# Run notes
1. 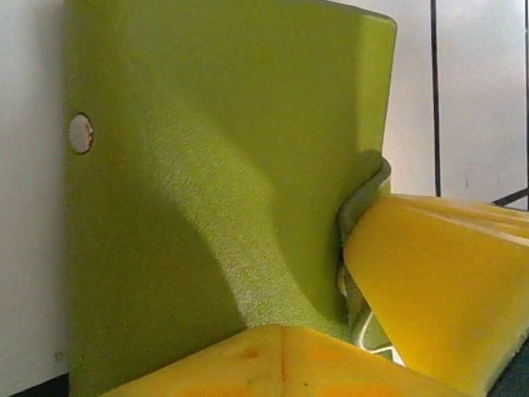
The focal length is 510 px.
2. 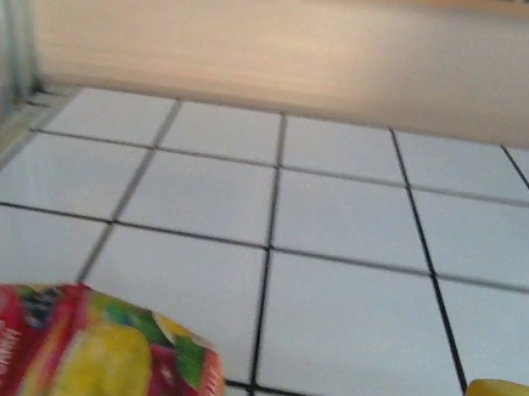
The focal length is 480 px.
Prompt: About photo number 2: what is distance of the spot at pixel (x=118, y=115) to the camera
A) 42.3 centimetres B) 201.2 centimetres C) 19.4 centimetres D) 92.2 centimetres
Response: A

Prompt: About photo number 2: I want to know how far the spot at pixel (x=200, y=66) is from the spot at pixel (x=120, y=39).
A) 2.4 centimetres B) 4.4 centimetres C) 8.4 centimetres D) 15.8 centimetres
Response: C

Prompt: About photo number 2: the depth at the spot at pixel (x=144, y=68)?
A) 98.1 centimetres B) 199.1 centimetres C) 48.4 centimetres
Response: C

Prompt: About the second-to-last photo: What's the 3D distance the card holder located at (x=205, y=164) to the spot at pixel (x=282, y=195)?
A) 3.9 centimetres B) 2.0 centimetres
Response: B

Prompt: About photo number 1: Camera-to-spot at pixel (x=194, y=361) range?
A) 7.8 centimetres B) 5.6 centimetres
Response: A

